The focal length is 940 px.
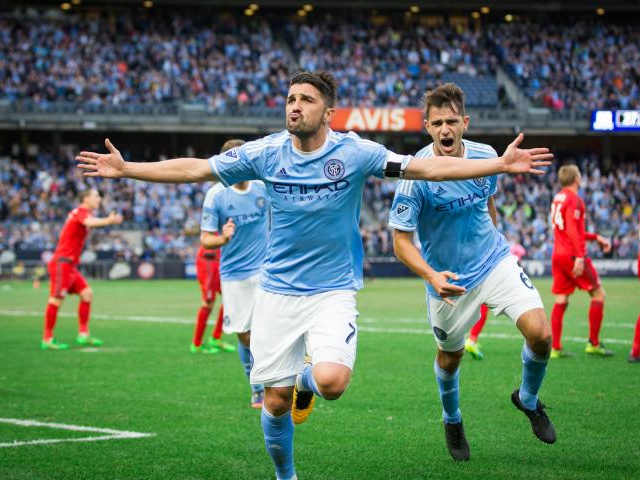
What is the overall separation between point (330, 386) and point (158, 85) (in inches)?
1697

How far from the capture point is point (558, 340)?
43.4 ft

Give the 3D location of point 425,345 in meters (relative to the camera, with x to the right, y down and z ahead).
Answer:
(1.70, 1.70, 15.17)

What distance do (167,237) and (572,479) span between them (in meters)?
36.3

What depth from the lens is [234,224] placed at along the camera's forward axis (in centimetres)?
1035

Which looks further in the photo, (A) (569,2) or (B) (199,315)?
(A) (569,2)

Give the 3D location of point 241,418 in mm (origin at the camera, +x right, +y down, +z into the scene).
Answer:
(-749, 1703, 8966)

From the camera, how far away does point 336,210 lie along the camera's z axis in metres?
6.28

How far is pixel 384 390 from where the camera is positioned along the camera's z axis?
10457mm

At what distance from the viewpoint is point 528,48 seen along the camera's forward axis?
52676mm

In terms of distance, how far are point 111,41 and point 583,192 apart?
2552 cm

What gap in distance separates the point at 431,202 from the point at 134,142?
44202 millimetres

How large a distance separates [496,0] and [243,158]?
4920cm

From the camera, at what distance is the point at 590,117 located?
157ft

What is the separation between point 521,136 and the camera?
231 inches

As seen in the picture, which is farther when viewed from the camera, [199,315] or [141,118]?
[141,118]

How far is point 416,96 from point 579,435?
4195cm

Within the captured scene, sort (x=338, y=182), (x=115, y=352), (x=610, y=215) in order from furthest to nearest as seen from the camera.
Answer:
(x=610, y=215)
(x=115, y=352)
(x=338, y=182)

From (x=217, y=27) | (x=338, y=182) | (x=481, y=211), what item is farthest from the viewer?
(x=217, y=27)

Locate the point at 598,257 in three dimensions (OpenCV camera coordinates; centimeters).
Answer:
(1235, 78, 4158)

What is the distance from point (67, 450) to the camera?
24.8ft

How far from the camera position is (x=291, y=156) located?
20.7ft

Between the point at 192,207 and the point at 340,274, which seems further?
the point at 192,207
